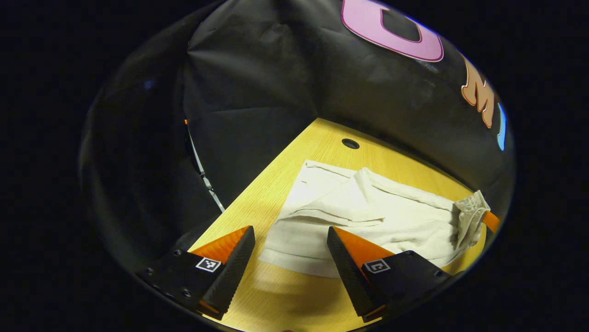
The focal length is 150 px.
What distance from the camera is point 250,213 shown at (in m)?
0.165

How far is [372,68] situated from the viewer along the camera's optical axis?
24.4 cm

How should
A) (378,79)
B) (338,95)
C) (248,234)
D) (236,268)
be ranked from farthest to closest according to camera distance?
1. (338,95)
2. (378,79)
3. (248,234)
4. (236,268)

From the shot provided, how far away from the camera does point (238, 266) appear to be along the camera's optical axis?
77 millimetres

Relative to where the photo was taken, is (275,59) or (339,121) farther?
(339,121)

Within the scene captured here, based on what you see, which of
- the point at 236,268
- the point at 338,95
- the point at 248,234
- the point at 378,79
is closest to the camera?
the point at 236,268

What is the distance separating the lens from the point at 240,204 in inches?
6.77

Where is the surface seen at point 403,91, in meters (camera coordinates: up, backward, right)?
(0.224, -0.250, 0.283)

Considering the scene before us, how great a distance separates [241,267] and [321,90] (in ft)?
1.506

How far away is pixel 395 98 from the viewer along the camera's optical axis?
0.913 feet

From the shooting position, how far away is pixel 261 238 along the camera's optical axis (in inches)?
5.55

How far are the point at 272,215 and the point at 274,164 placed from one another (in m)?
0.106

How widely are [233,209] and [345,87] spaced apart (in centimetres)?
40.6

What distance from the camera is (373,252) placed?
0.252 feet

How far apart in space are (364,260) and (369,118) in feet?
1.368

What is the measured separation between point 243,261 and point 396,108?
46.7 centimetres

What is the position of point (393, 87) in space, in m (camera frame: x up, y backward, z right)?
(0.233, -0.257, 0.254)

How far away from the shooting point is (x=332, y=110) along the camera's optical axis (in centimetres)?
40.8

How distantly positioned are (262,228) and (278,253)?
3.9 cm

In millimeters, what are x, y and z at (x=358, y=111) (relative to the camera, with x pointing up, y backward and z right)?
(186, -369, 185)

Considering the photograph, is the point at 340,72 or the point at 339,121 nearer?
the point at 340,72

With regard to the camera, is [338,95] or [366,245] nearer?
[366,245]

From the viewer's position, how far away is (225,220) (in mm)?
151
